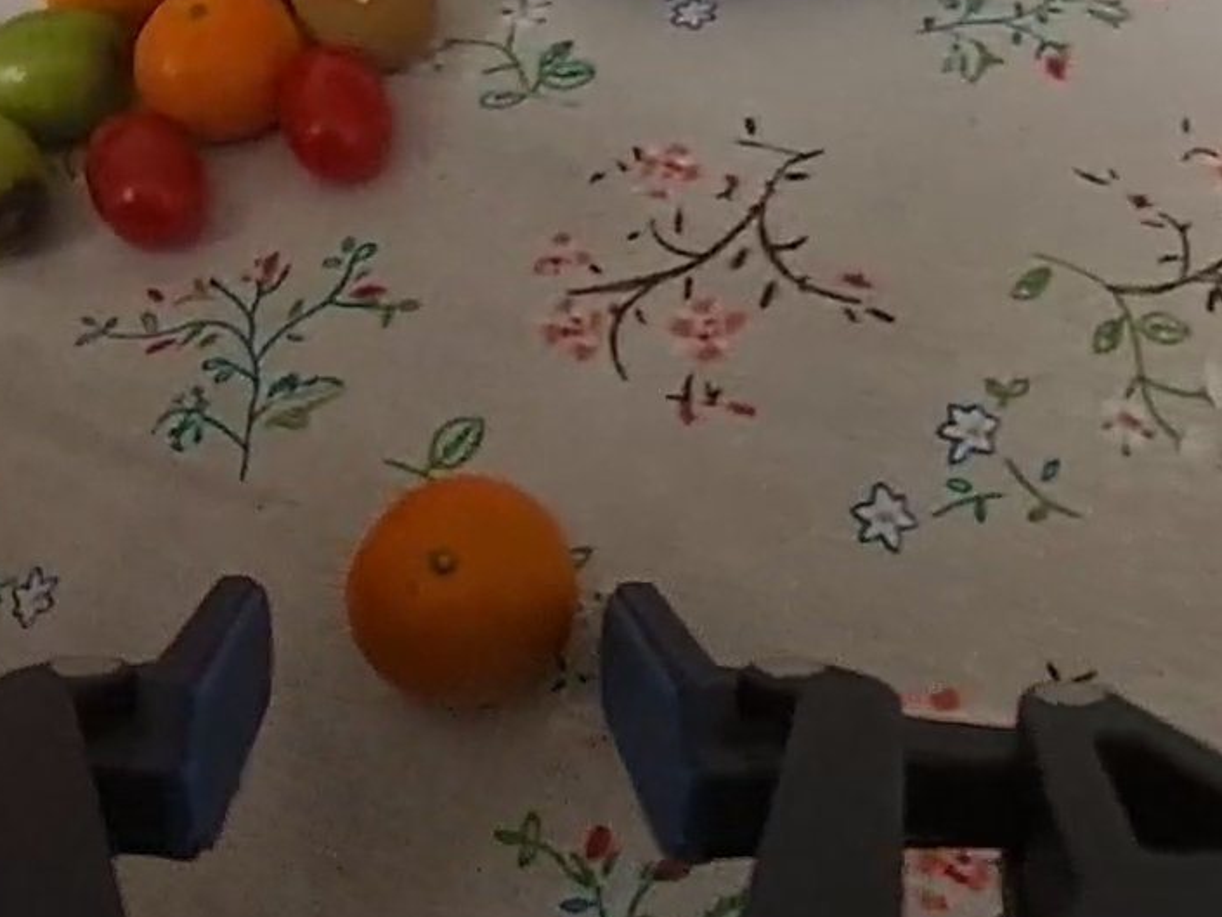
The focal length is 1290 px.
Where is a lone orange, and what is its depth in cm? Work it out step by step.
Position in the image: (461, 588)
Edges: (446, 705), (479, 474)
Span in pixels = sqrt((479 - 446)**2 + (705 - 474)**2) = 233 px
Physical span ~ 3.0 cm
Distance = focal length * physical span / span in pixels = 1290 * 3.0 / 233 = 16.6 cm
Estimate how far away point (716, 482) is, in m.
0.182
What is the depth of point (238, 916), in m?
0.159
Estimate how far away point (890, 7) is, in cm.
23.1
